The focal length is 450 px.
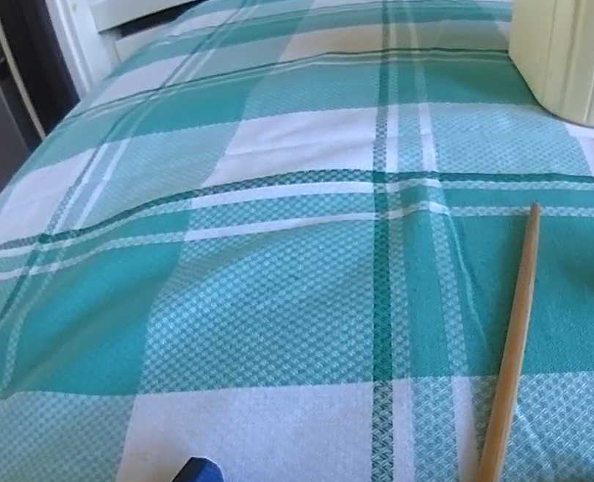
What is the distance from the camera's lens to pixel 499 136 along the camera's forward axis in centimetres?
20.1

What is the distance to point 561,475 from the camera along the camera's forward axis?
8.7cm

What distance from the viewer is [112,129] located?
0.984 feet

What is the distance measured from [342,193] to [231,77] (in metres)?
0.18

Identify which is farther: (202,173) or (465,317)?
(202,173)

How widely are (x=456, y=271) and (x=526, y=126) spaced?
0.374 feet

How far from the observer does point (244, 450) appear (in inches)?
4.45

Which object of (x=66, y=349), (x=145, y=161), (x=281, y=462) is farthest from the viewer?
(x=145, y=161)

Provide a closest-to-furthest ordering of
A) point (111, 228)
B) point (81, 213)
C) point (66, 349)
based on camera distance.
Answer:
point (66, 349)
point (111, 228)
point (81, 213)

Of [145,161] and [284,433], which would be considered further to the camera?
[145,161]

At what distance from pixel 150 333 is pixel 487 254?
120mm

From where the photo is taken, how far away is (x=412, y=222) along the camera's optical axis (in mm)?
164

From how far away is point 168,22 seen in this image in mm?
652

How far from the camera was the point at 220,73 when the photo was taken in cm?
33.2

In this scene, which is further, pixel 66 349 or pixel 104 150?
pixel 104 150

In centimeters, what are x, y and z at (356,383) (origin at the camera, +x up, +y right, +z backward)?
(-4.0, 1.6, -12.1)

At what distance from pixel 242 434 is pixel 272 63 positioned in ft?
0.92

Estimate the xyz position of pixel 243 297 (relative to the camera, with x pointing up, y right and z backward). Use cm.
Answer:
(-1.9, -1.8, -15.4)

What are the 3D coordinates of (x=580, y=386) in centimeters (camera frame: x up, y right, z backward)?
(-3.9, 7.8, -10.4)

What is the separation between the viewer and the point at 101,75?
0.67 metres

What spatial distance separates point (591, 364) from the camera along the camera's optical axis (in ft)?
0.35

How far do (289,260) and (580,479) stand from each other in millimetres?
117

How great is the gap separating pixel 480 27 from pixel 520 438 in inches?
13.82
